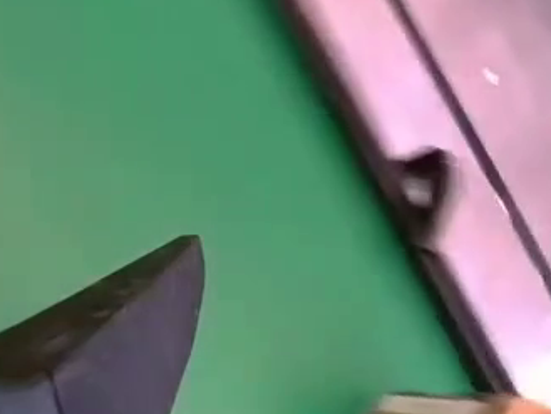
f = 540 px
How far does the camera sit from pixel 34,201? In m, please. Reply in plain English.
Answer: The camera depth at pixel 34,201 is 0.278 m.
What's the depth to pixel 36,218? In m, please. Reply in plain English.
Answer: Seen from the camera, pixel 36,218 lies at a depth of 0.277 m.
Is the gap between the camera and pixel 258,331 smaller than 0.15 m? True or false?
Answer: False
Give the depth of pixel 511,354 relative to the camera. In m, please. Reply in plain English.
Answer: Pixel 511,354 appears at a camera distance of 0.416 m.
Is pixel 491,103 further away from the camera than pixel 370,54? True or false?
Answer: True
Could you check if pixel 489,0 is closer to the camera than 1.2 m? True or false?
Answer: False
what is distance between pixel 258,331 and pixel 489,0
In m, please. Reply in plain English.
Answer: Measured point to point, pixel 258,331 and pixel 489,0 are 2.063 m apart.
